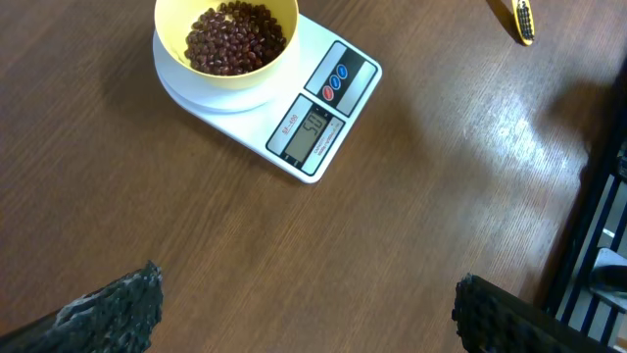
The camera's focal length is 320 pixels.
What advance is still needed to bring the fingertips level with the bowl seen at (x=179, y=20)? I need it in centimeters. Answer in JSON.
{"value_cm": 25}
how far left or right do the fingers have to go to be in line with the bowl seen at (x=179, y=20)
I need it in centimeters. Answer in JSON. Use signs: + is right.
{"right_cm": -12}
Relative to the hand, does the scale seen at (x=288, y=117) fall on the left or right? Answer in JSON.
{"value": "left"}
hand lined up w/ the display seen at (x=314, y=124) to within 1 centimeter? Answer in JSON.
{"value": false}
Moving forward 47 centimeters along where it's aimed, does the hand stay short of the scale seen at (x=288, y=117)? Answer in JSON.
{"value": false}
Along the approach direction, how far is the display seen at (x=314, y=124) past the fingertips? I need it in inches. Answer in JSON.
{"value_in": 10}
